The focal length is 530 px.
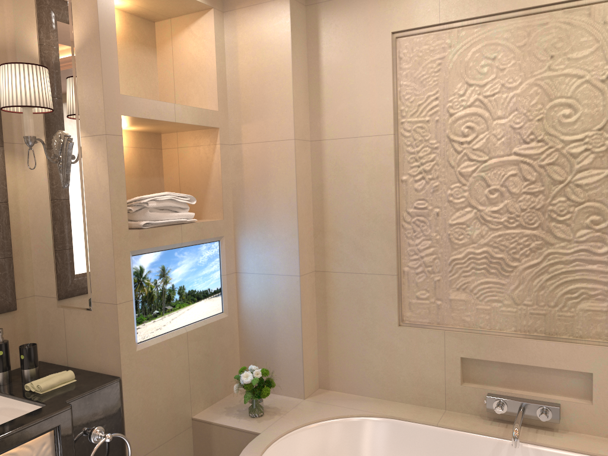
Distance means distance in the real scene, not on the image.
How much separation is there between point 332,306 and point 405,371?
457 mm

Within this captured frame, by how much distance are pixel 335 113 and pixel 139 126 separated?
90 centimetres

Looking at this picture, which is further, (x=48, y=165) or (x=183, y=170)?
(x=183, y=170)

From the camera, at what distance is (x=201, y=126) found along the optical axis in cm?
247

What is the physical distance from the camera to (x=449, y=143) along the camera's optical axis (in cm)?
228

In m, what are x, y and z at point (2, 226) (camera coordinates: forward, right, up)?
(2.07, -1.19, 0.01)

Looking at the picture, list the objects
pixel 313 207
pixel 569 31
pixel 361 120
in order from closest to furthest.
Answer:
pixel 569 31 → pixel 361 120 → pixel 313 207

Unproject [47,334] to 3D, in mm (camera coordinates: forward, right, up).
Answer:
(2219, -1080, -449)

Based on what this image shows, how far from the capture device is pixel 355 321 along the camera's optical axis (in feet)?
8.30

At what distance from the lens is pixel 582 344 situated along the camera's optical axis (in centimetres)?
208

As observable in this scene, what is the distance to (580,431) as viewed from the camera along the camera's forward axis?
2.10 metres

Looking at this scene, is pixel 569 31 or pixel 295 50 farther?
pixel 295 50

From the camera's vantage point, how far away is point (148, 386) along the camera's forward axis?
7.04ft

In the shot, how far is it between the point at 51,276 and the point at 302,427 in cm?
123

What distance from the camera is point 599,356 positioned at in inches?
80.4

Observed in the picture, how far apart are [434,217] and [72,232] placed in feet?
4.97

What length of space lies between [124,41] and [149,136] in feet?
1.51

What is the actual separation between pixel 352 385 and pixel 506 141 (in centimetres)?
134

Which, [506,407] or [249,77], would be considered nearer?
[506,407]

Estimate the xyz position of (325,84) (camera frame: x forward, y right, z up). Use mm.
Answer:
(2501, 100, 681)

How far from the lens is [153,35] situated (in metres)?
2.67

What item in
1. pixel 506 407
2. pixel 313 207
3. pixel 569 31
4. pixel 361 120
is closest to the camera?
pixel 569 31

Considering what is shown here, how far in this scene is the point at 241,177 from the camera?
102 inches
